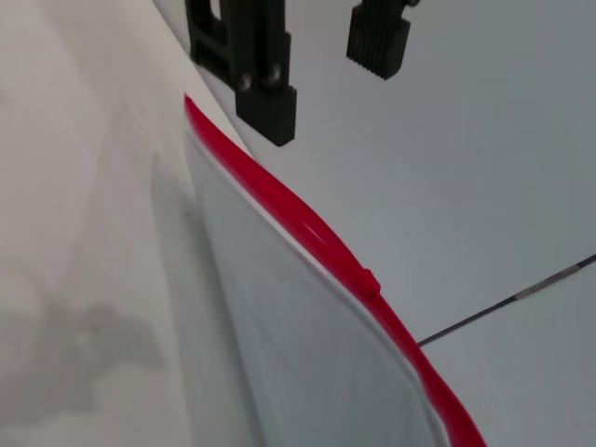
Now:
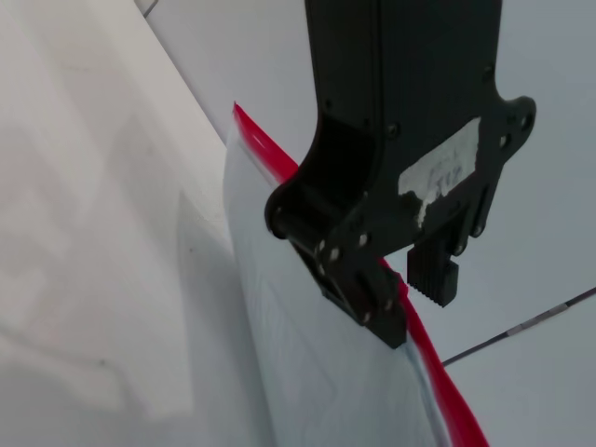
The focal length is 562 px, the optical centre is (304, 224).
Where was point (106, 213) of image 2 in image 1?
[96, 175]
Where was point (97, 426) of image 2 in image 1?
[91, 394]
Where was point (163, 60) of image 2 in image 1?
[153, 17]
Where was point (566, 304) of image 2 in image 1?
[578, 265]
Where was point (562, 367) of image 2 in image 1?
[572, 330]
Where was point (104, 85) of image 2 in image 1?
[91, 41]
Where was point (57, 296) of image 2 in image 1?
[45, 259]
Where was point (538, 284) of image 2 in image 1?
[548, 245]
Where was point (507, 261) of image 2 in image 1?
[516, 222]
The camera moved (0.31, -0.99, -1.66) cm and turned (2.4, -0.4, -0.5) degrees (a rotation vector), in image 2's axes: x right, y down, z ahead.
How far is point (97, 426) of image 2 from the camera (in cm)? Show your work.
Match in image 1: (91, 394)
Lens distortion: small
Corrected for the turn = (91, 394) rotated by (-2.4, 0.4, 0.5) degrees = (91, 418)
Parallax in y = 418 - 426 = -8 px, too small to triangulate
Depth by eye: about 28.0 cm
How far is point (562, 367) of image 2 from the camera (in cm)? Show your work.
Match in image 1: (572, 330)
Lens distortion: small
Corrected for the turn = (572, 330) rotated by (-2.4, 0.4, 0.5) degrees = (578, 357)
Parallax in x = 578 - 562 = 16 px
Pixels from centre = 578 - 304 = 274 px
Depth = (focal length * move right - pixels from centre * move ahead) / parallax = (562 * 0.31 - 274 * (-1.66)) / 16 = (174.22 - (-454.84)) / 16 = 629.06 / 16 = 39.3 cm
